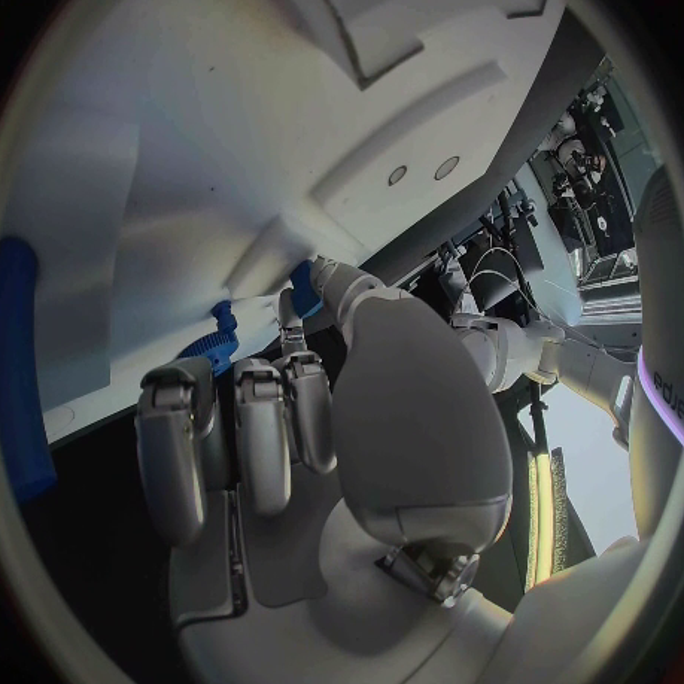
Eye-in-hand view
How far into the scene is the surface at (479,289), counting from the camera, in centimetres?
116.8 cm

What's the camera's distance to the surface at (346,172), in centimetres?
8.0 cm

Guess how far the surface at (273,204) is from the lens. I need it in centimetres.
7.9 cm

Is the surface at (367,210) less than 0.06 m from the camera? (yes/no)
no

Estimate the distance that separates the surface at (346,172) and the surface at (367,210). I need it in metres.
0.039 m

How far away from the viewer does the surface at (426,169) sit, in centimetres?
10.3 cm

